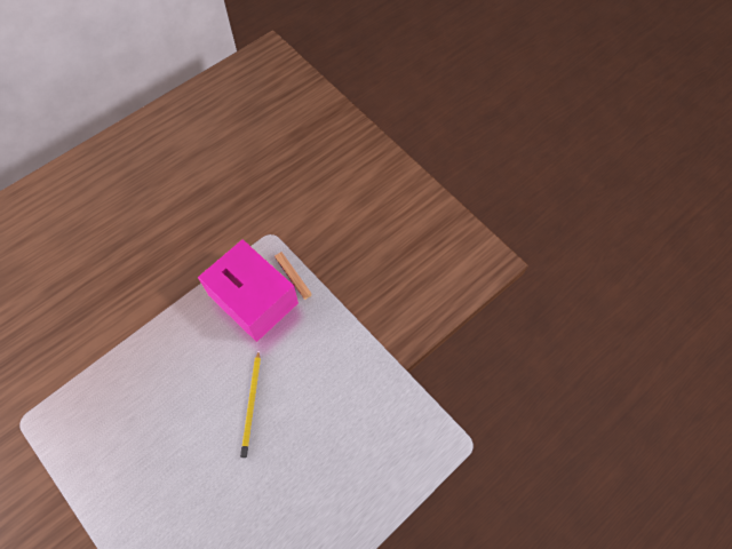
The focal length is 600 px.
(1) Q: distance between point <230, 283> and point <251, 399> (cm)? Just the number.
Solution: 13.1
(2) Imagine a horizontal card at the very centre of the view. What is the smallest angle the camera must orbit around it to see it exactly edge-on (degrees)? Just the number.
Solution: 65
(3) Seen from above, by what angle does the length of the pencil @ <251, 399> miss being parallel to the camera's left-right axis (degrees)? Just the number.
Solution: 87
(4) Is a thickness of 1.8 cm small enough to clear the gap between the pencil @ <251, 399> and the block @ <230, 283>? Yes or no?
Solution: no
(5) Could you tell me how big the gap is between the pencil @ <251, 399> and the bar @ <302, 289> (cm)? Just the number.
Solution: 8.1
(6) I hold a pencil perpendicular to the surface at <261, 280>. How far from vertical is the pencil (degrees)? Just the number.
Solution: 0
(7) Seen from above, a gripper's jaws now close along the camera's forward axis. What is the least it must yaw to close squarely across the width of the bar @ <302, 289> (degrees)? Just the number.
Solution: 55
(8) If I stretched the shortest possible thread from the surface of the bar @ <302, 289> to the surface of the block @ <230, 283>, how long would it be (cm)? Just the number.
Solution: 0.8
